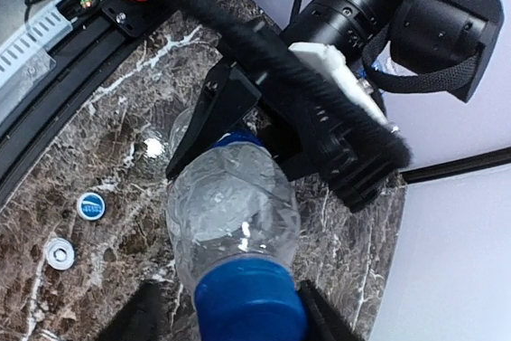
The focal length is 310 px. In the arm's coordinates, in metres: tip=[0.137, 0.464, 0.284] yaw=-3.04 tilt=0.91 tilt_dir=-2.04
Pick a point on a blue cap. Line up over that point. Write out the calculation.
Blue cap: at (247, 302)
Spot straight below the gripper: (229, 295)
Offset right in the picture ≈ -0.012 m, after correcting for the viewing angle (in raw pixels, the point is right of the landing spot)
Offset up in the picture ≈ 0.004 m
Picture right, in the arm's axes = (cos(yaw), sin(yaw)) = (cos(-3.04), sin(-3.04)) = (-0.995, -0.101)
Picture up, in the arm's axes = (-sin(yaw), cos(yaw)) = (0.101, -0.995)
Move = offset right × picture right + offset up × picture up = -0.012 × (-0.995, -0.101) + 0.004 × (0.101, -0.995) = (0.012, -0.003) m
Goal = tip + move = (0.137, 0.464) + (0.012, -0.003) = (0.149, 0.461) m
Length of the move = √(0.012² + (-0.003)²) = 0.012 m
Already lined up (within 0.02 m)? 0.012 < 0.02, so yes
